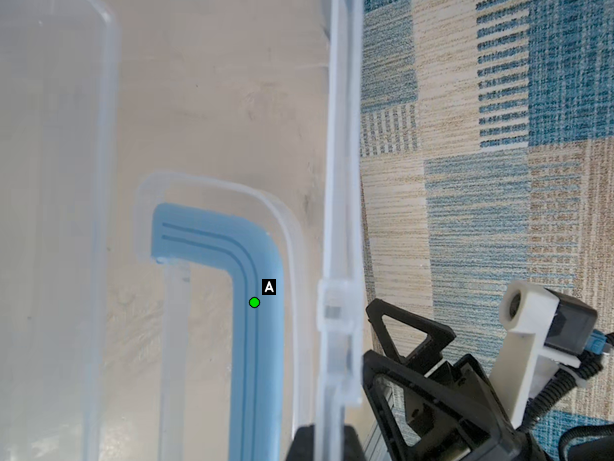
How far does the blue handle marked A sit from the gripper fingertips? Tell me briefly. Looks like 4.8 cm.
